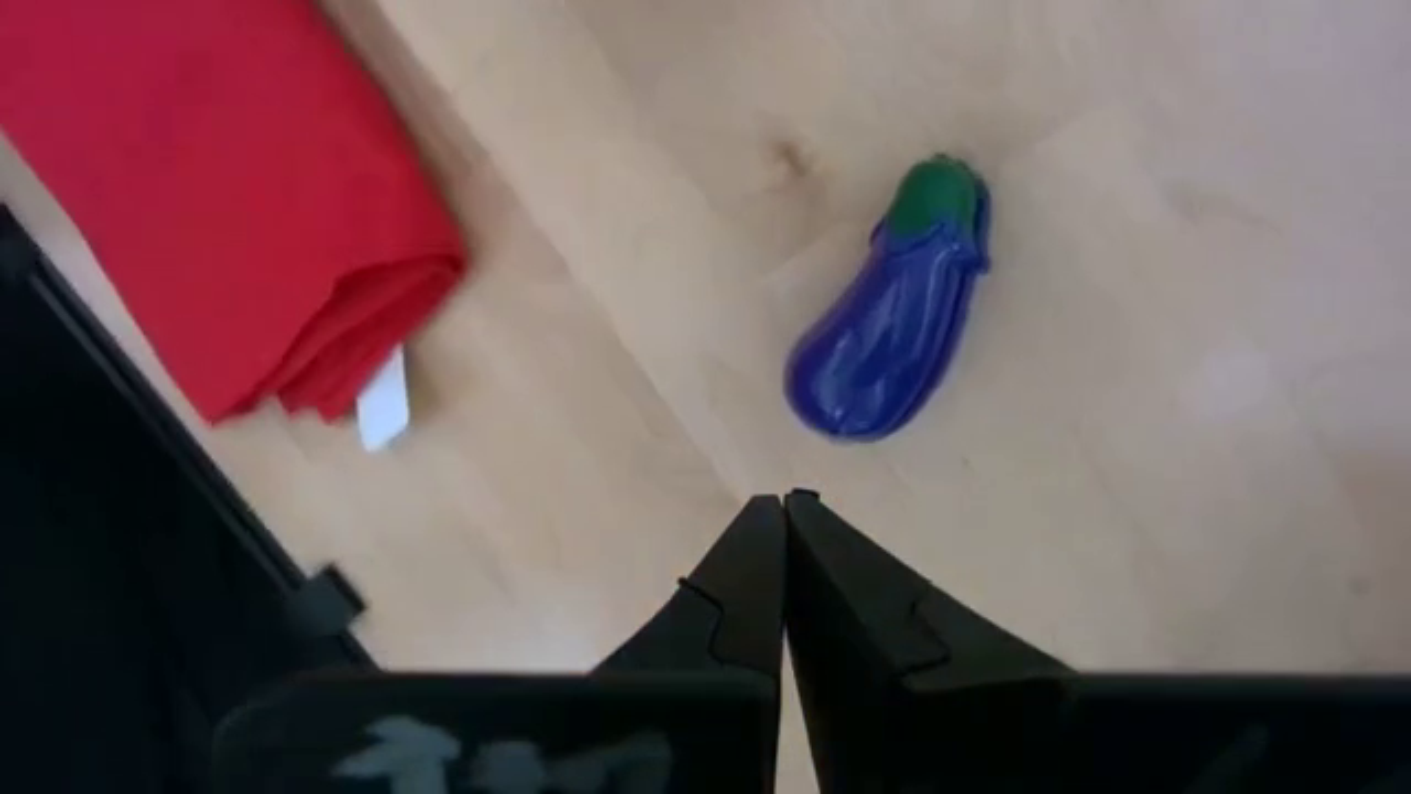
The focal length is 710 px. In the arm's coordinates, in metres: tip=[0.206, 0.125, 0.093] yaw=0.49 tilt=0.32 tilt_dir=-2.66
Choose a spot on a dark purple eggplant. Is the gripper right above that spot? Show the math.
Dark purple eggplant: pixel (894, 331)
Where the gripper would land: (843, 379)
Gap right in the image ≈ 0.011 m
Gap up in the image ≈ 0.011 m
Image right, in the arm's axes = (cos(yaw), sin(yaw)) = (cos(0.49), sin(0.49)) = (0.882, 0.471)
Image up, in the arm's axes = (-sin(yaw), cos(yaw)) = (-0.471, 0.882)
Move = gap right * image right + gap up * image up = 0.011 * (0.882, 0.471) + 0.011 * (-0.471, 0.882) = (0.005, 0.015) m
Goal = tip + move = (0.206, 0.125) + (0.005, 0.015) = (0.211, 0.140) m
Length of the move = sqrt(0.005^2 + 0.015^2) = 0.016 m
Lined up (within 0.02 m)? 0.016 < 0.02, so yes
